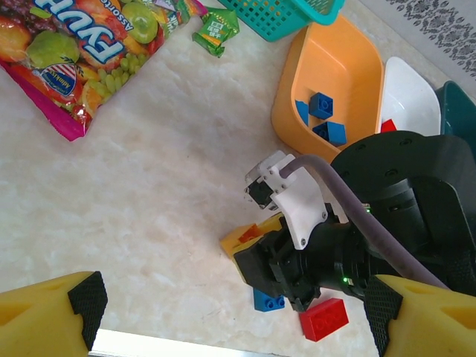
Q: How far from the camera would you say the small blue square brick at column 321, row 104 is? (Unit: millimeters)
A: around 455 mm
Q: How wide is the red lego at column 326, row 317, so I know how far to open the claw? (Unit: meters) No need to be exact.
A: around 0.04 m
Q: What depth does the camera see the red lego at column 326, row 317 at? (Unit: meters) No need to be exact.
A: around 0.37 m
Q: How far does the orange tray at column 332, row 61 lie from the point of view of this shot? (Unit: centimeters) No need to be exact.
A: around 53 cm
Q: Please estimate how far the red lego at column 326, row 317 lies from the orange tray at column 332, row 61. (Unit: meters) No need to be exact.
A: around 0.43 m
